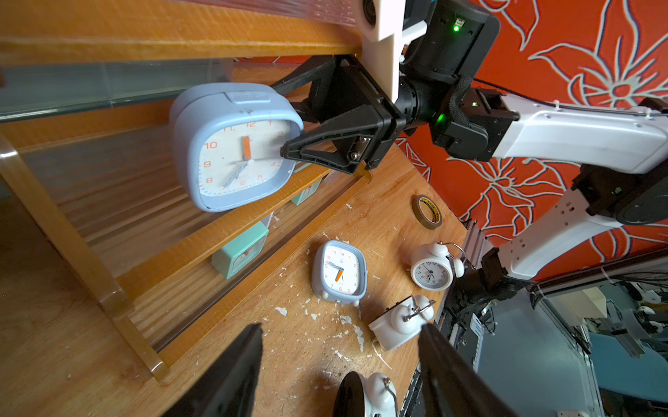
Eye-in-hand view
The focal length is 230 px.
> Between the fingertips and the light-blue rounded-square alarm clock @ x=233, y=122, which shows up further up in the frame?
The light-blue rounded-square alarm clock @ x=233, y=122
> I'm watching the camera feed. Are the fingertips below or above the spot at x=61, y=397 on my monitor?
Above
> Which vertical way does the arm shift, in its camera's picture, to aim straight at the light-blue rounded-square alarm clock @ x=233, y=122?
Up
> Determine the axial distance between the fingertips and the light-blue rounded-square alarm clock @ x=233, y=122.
8.3 cm
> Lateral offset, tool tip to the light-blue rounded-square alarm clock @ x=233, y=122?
6.2 cm to the left
